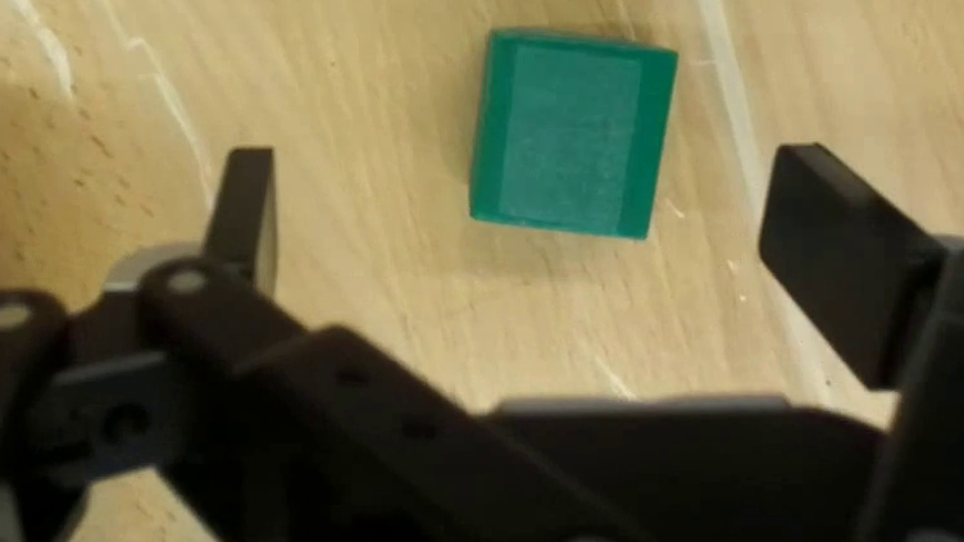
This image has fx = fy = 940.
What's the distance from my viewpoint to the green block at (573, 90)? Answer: Looks like 196 mm.
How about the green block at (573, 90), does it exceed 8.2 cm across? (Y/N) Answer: N
